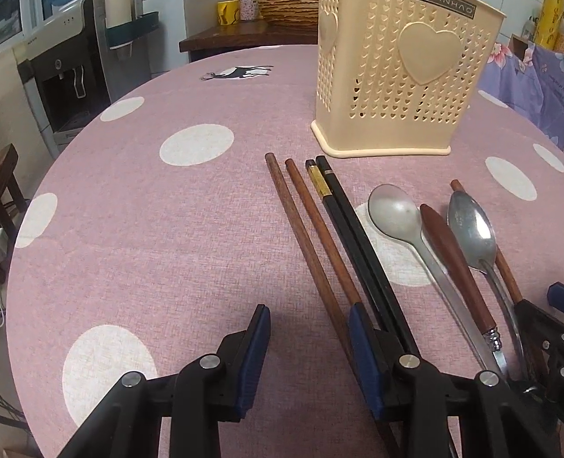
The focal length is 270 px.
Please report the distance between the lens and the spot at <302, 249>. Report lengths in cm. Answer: 15.1 cm
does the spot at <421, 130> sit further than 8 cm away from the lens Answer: yes
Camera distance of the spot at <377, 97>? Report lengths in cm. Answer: 17.5 cm
